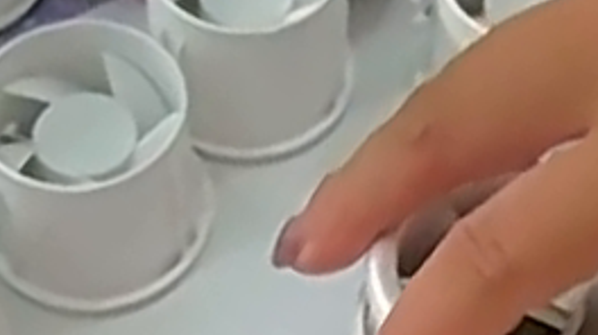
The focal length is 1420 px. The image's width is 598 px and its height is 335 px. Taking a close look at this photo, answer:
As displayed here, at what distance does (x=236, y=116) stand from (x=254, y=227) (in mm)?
30

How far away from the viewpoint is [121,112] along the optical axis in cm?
35.2

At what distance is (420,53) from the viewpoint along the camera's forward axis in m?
0.404

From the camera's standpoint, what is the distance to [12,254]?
1.185ft

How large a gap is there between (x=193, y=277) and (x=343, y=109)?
0.065 meters

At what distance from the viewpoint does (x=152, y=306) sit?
36.4cm

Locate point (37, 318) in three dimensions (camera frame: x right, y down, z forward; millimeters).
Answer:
(-65, 37, 360)

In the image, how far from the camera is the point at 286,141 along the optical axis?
1.273ft

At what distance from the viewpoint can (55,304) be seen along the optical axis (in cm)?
36.1

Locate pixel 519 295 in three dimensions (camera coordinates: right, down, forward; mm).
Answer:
(37, 21, 238)

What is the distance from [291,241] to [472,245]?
2.33 inches

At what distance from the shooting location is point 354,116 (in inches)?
15.59

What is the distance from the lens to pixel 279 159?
38.8 cm

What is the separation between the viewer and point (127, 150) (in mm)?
347

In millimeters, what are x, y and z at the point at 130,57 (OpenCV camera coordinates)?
(-42, -28, 359)
